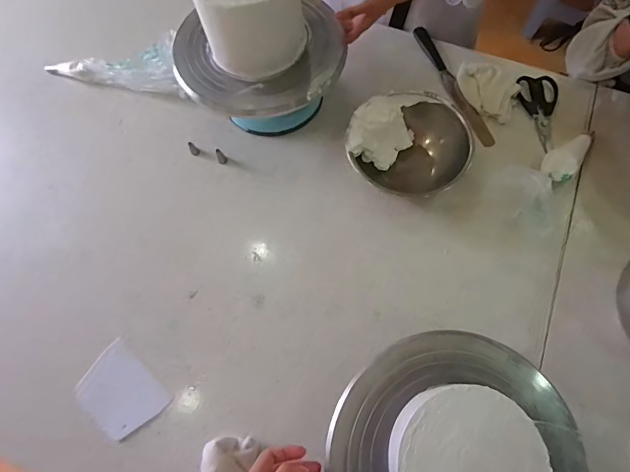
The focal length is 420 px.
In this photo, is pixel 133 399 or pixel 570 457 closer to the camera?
pixel 570 457

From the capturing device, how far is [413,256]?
721mm

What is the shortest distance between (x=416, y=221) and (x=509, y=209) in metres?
0.159

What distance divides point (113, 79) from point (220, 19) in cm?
37.2

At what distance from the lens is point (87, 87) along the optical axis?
0.898m

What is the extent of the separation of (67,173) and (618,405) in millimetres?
992

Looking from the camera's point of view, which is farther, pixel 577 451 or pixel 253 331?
pixel 253 331

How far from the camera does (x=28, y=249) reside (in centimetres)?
77.4

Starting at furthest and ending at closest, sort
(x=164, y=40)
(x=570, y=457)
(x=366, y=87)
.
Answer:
(x=366, y=87) → (x=164, y=40) → (x=570, y=457)

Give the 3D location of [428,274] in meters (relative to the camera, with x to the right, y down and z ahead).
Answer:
(0.198, 0.064, 0.703)

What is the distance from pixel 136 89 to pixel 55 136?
0.561ft

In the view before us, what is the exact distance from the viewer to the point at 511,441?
404 mm

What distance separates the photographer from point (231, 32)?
0.632m

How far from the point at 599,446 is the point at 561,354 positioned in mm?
131

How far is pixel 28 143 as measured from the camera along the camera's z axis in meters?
0.860

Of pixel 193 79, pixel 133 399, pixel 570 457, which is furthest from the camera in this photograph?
pixel 193 79

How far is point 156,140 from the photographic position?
84.3 centimetres

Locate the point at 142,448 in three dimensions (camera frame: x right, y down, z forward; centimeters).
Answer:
(-23.2, 29.3, 61.8)

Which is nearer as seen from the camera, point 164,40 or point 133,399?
point 133,399

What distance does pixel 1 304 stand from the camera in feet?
2.418

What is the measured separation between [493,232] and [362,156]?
0.264m

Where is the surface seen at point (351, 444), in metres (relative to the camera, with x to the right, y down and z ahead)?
(0.045, 0.239, 0.484)

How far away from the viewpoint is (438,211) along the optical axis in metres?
0.739
